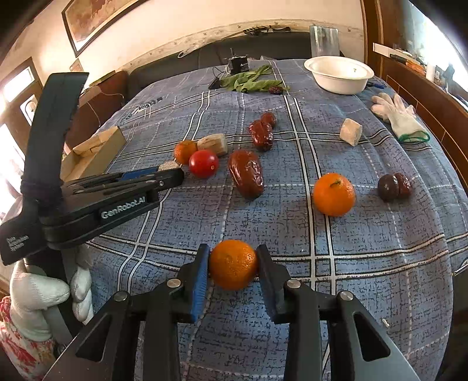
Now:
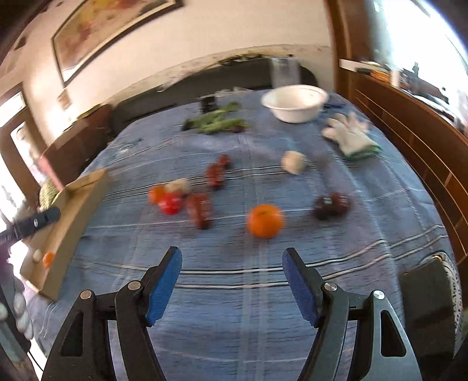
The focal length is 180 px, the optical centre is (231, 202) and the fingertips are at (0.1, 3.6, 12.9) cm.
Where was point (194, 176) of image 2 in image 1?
[230, 134]
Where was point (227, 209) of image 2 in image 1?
[279, 174]
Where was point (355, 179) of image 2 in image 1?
[412, 163]
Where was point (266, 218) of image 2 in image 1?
[340, 190]
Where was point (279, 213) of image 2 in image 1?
[351, 186]
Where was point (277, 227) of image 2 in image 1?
[350, 203]
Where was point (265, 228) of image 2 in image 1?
[337, 203]
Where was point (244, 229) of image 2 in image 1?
[305, 201]
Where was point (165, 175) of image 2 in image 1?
[193, 133]
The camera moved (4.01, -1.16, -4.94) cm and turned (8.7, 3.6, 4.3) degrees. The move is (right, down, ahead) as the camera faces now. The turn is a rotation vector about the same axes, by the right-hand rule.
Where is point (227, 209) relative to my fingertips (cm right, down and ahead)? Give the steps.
In image 1: (279, 174)
Lens distortion: small
With the camera's turn undone = (279, 174) rotated by (-8.7, -3.6, -4.3) degrees = (265, 199)
Shift in x = 265 - 227 = 38 px
Pixels from centre = 265 - 231 = 34 px
Depth = (focal length * move right - pixels from centre * move ahead) / shift = (180 * 4.01 - 34 * (-4.94)) / 38 = (721.8 - (-167.96)) / 38 = 889.76 / 38 = 23.4 cm
Right of the camera = (x - centre x) * depth / focal length = (227 - 231) * 23.4 / 180 = -0.5 cm
Down from the camera = (y - centre y) * depth / focal length = (209 - 202) * 23.4 / 180 = 0.9 cm
From the fingertips = (right, down, depth) - fingertips = (-0.5, 0.9, 23.4) - (0.1, 3.6, 12.9) = (-0.6, -2.7, 10.5) cm
Between the fingers? no
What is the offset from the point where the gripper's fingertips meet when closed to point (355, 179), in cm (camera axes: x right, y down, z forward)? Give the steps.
In image 1: (412, 163)
Lens distortion: too large to triangulate
Depth ≈ 19.2 cm
Right of the camera ≈ 16.1 cm
Down from the camera ≈ -2.9 cm
From the fingertips = (right, down, depth) - fingertips = (16.1, -2.9, 19.2) - (0.1, 3.6, 12.9) = (16.0, -6.5, 6.3) cm
Between the fingers? no
